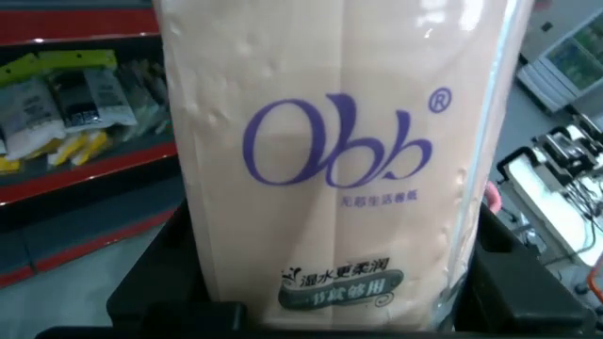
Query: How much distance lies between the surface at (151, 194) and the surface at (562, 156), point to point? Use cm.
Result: 150.4cm
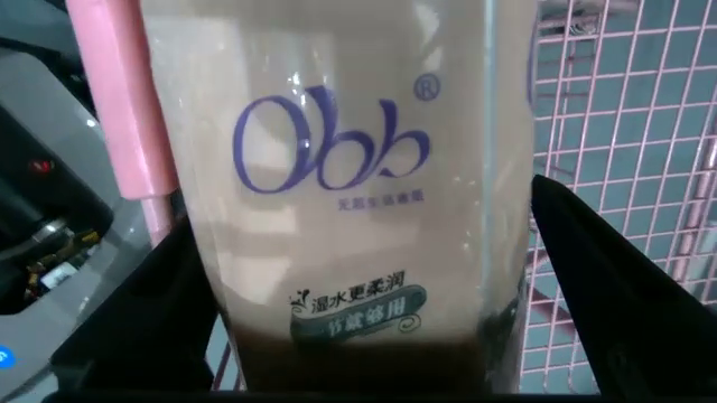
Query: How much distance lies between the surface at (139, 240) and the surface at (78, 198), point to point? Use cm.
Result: 11.2cm
